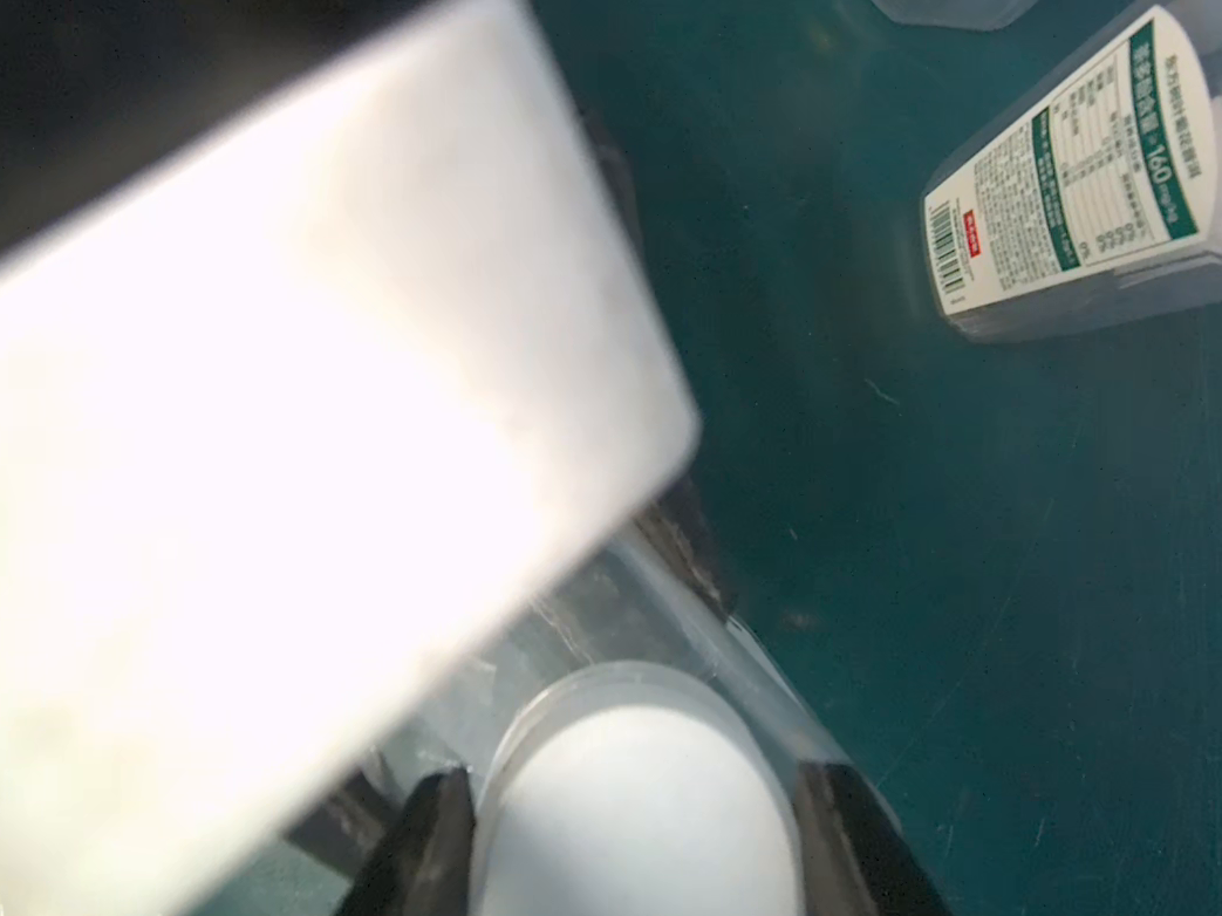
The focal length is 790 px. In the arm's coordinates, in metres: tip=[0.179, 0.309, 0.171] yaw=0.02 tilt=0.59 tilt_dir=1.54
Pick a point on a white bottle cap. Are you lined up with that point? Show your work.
White bottle cap: at (639, 908)
Spot straight below the gripper: (614, 821)
Error right in the image ≈ 0.002 m
Error up in the image ≈ -0.005 m
Image right, in the arm's axes = (cos(yaw), sin(yaw)) = (cos(0.02), sin(0.02)) = (1.000, 0.020)
Image up, in the arm's axes = (-sin(yaw), cos(yaw)) = (-0.020, 1.000)
Move = error right · image right + error up · image up = 0.002 · (1.000, 0.020) + (-0.005) · (-0.020, 1.000) = (0.002, -0.005) m
Target = tip + move = (0.179, 0.309) + (0.002, -0.005) = (0.181, 0.304) m
Length of the move = √(0.002² + (-0.005)²) = 0.005 m
Lined up (within 0.02 m)? 0.005 < 0.02, so yes
